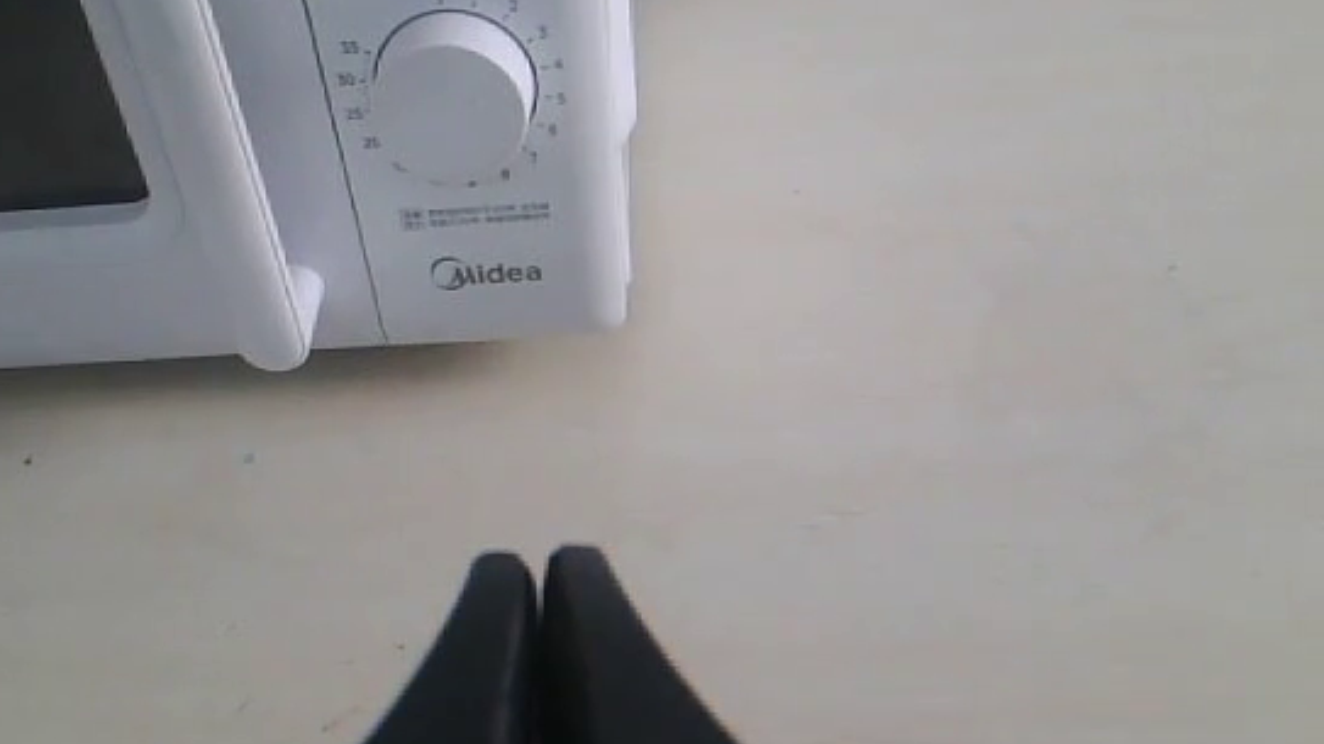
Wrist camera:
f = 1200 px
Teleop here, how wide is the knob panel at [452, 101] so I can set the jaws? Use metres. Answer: Roughly 0.044 metres.
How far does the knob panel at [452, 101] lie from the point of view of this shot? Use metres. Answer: Approximately 0.335 metres.
